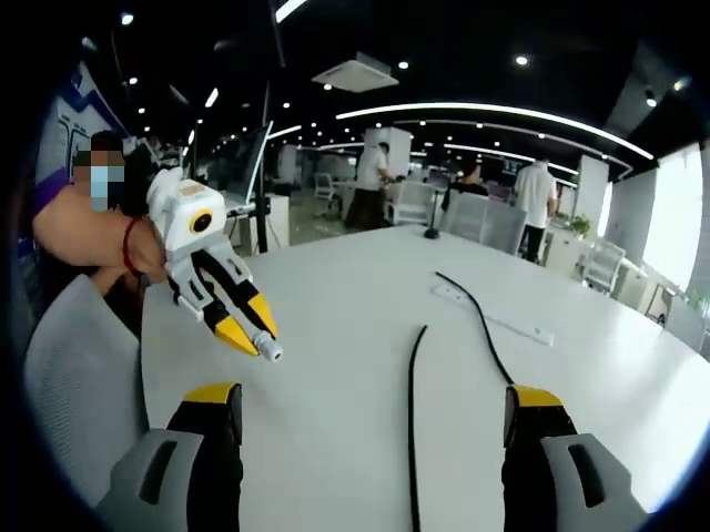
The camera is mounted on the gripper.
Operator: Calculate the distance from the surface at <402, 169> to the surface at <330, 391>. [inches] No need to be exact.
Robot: 205
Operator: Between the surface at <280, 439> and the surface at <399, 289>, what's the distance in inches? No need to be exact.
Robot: 16
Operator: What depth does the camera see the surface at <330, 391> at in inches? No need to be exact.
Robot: 10
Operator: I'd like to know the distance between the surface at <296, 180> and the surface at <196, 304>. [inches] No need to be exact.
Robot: 224
